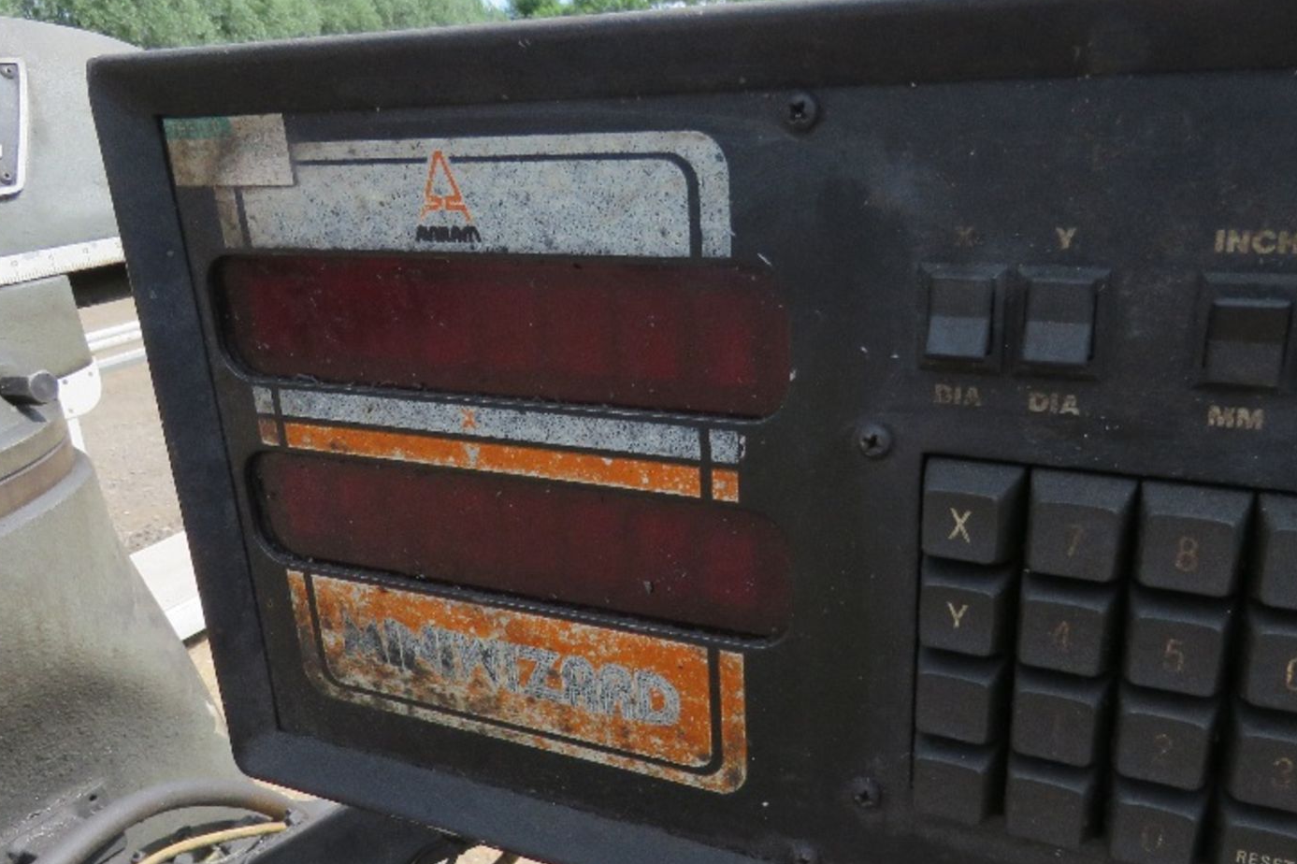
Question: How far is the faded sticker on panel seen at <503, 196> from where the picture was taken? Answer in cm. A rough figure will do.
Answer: Roughly 28 cm

